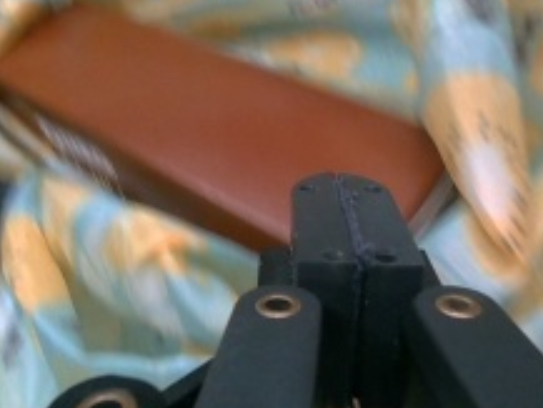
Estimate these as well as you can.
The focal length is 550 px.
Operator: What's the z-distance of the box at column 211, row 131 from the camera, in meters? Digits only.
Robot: 0.163
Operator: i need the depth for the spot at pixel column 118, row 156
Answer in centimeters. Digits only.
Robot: 16.8
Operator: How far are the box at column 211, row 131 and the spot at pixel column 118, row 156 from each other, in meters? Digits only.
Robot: 0.030
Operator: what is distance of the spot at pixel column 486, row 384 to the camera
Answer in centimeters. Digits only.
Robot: 5.7
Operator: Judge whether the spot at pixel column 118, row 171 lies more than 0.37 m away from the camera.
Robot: No
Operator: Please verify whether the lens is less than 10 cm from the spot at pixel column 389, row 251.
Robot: Yes
